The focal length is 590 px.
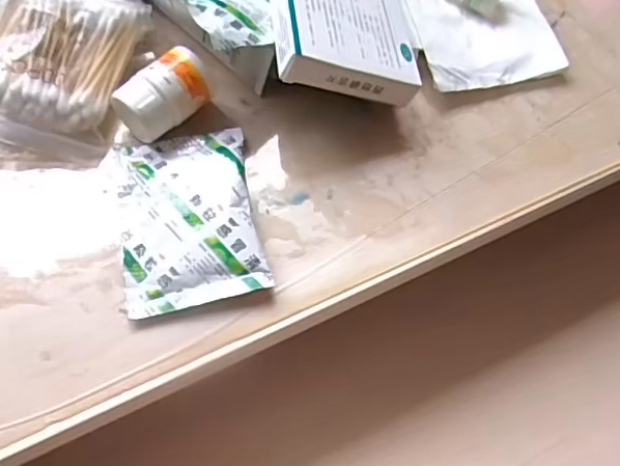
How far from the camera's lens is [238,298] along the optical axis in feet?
0.930

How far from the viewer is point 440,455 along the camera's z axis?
35.3cm

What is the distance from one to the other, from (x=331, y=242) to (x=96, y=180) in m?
0.129

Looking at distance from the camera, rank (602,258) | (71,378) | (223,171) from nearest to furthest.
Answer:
(71,378)
(223,171)
(602,258)

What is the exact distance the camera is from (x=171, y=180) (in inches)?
11.91

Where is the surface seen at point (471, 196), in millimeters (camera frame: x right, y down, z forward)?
(86, -19, 315)

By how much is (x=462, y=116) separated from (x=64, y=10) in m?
0.227

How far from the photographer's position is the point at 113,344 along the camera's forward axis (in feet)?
0.903

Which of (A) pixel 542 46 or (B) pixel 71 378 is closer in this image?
(B) pixel 71 378

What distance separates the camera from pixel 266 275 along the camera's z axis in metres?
0.284

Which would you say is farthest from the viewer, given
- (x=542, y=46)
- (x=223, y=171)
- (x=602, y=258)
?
(x=602, y=258)

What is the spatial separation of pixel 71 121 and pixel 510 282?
281 millimetres

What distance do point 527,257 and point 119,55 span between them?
0.283 meters

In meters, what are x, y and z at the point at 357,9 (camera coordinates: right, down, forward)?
(0.026, -0.121, 0.319)

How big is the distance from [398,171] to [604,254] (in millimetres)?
179

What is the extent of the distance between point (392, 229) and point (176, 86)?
13.4cm

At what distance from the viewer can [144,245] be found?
290mm

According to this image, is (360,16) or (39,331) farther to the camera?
(360,16)

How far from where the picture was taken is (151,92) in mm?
298

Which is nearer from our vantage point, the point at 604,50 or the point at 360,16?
the point at 360,16

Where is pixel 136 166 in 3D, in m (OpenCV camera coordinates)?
(-0.092, -0.035, 0.312)

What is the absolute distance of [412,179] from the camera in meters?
0.319

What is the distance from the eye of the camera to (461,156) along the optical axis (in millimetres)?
326
